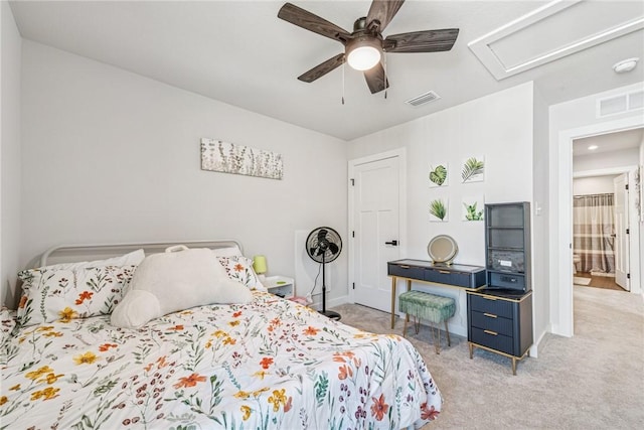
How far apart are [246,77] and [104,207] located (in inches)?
64.6

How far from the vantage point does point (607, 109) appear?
270 cm

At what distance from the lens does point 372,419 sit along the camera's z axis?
1.23 meters

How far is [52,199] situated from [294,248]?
231cm

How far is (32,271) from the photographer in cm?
175

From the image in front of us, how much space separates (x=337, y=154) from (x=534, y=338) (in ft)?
10.4

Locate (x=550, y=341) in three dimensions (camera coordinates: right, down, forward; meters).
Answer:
(2.32, 1.29, 2.78)

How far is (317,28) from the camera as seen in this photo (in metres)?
1.54

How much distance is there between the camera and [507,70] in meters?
2.34

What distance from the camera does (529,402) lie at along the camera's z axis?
1.86 m

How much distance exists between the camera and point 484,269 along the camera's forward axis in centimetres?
270

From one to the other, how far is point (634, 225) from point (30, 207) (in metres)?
7.64

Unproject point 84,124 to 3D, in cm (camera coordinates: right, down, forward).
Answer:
(-191, -73, 220)

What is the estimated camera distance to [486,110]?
2830 mm

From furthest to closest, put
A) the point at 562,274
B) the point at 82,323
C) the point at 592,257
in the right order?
the point at 592,257, the point at 562,274, the point at 82,323

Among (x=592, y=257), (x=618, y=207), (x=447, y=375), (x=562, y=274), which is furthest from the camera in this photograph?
(x=592, y=257)

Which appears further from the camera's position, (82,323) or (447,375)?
(447,375)

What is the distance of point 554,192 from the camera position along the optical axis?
302 cm

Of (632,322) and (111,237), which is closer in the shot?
(111,237)

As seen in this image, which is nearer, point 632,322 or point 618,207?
point 632,322

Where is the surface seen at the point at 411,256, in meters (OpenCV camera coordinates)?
(1.12, 0.52, 3.44)

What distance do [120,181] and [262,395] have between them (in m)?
2.26

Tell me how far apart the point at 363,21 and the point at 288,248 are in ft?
8.35
